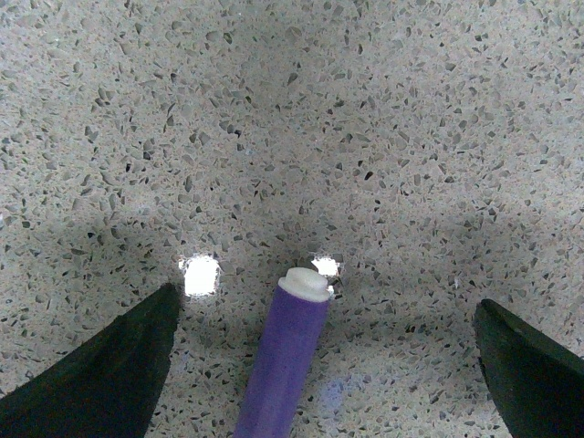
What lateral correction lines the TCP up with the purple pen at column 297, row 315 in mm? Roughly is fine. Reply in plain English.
My estimate is 7 mm left.

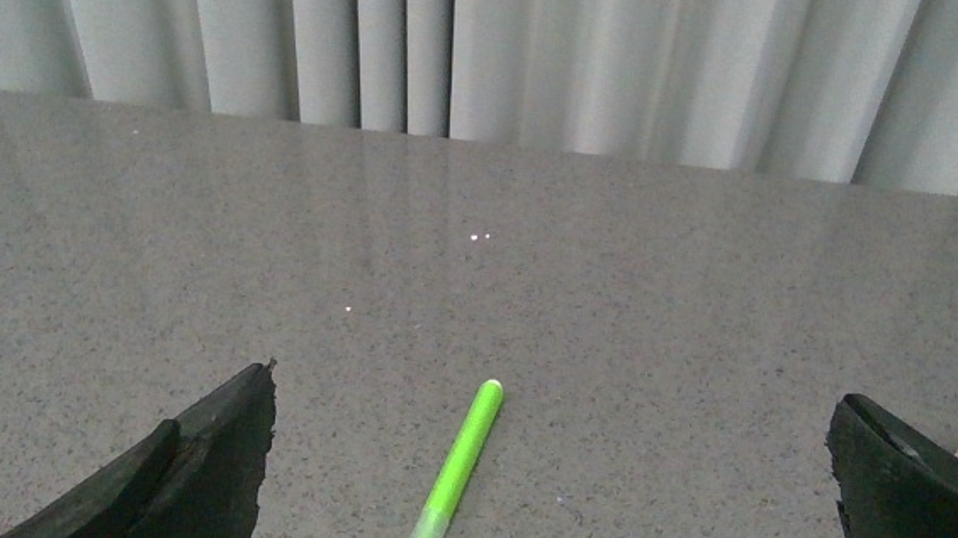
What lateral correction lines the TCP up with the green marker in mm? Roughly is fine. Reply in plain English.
My estimate is 36 mm left.

